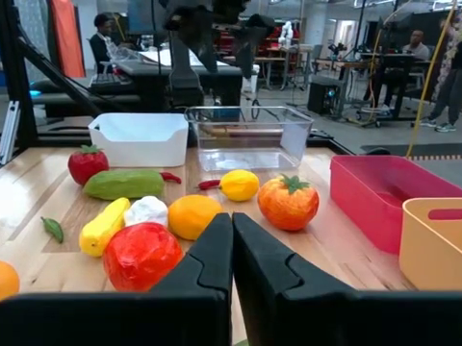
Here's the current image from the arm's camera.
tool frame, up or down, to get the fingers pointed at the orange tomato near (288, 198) down
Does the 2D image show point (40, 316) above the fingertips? no
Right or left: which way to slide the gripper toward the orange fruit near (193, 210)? left
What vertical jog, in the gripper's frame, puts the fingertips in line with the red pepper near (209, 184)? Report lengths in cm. down: 14.9
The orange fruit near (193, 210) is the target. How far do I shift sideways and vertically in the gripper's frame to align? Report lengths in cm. left: 2.1, down: 12.0
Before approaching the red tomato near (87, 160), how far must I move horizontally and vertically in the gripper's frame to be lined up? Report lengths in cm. left: 20.0, down: 9.9
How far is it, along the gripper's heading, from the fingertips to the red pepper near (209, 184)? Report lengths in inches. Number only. 16.0
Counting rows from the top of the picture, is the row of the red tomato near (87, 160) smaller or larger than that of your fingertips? smaller
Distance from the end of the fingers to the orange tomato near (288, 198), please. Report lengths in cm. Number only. 30.9
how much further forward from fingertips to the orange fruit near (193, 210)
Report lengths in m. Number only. 0.248
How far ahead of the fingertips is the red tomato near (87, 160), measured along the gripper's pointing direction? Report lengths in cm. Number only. 38.9
